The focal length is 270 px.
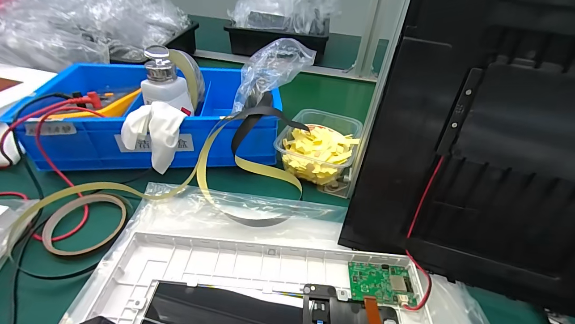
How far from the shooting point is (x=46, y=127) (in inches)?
13.28

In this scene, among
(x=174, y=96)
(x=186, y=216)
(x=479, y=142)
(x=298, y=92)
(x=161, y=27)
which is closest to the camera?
(x=479, y=142)

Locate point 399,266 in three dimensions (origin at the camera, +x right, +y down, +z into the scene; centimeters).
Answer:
(12.2, 11.5, 29.6)

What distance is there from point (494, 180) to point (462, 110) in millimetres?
76

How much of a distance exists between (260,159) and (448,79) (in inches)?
10.64

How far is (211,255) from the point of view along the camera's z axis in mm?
295

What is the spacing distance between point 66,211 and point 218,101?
31.4cm

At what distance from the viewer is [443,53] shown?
214 mm

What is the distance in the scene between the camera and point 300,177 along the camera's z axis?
1.296ft

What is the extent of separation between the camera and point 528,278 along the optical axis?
0.265m

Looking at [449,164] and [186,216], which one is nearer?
[449,164]

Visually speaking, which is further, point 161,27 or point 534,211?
point 161,27

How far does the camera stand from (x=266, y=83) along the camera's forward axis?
0.402 m

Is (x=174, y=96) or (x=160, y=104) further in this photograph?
(x=174, y=96)

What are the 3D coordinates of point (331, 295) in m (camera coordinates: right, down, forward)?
(0.043, 0.132, 0.268)

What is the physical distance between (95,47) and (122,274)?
0.469 metres

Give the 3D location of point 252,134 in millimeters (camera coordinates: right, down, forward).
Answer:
(-50, -39, 385)

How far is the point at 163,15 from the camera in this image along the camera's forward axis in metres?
0.659

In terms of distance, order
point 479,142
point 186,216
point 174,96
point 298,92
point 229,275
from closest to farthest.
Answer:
point 479,142, point 229,275, point 186,216, point 174,96, point 298,92

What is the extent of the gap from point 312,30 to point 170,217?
24.87 inches

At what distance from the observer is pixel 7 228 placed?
0.301 meters

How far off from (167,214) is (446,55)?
326 mm

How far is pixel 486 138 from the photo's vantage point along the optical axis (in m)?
0.231
